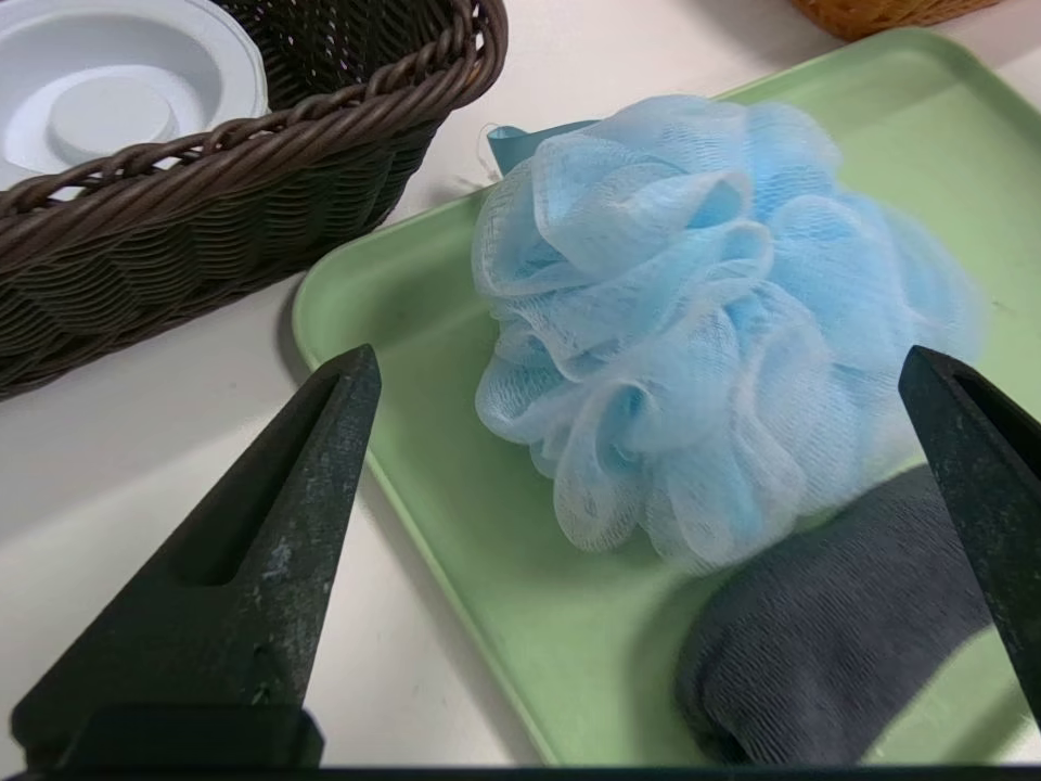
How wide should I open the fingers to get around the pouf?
133 millimetres
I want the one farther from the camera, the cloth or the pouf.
The cloth
